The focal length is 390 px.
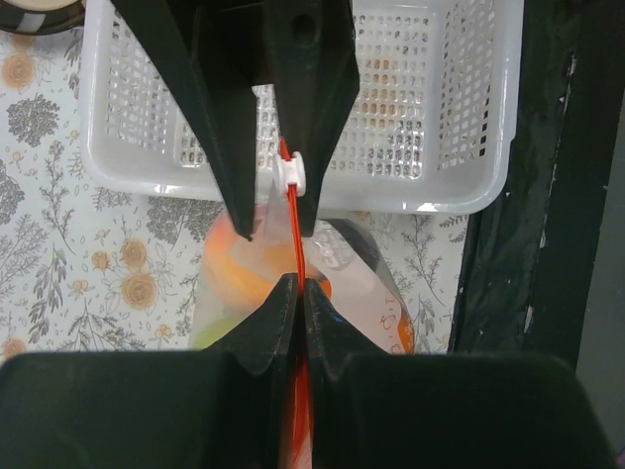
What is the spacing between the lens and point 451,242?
1.330 feet

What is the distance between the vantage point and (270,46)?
127mm

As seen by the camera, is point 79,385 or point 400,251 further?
point 400,251

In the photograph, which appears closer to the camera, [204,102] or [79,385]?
[79,385]

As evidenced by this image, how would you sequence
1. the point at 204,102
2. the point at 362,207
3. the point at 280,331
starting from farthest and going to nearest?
the point at 362,207
the point at 204,102
the point at 280,331

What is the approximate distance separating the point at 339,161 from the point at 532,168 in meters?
0.200

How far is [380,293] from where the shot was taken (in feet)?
0.633

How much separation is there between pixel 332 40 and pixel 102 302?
391mm

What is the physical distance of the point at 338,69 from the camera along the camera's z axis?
15.6cm

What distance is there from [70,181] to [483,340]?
1.573ft

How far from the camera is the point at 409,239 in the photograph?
0.408 m

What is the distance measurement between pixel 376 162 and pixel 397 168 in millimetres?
23

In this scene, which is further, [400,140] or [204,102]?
[400,140]

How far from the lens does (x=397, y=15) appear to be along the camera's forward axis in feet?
1.363

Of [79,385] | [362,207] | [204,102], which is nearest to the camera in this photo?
[79,385]

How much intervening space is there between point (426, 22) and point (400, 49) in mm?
41

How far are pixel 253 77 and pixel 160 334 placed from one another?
0.326 m

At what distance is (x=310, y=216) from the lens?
0.515ft

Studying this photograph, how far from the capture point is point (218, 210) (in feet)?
1.365

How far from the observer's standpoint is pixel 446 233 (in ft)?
1.333

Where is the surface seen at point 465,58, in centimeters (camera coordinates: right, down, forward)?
(14.3, -16.5, 36.6)

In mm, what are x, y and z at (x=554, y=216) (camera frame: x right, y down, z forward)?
(249, -19, 403)

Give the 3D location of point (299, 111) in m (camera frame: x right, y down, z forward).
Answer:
(-0.005, -0.043, 0.136)
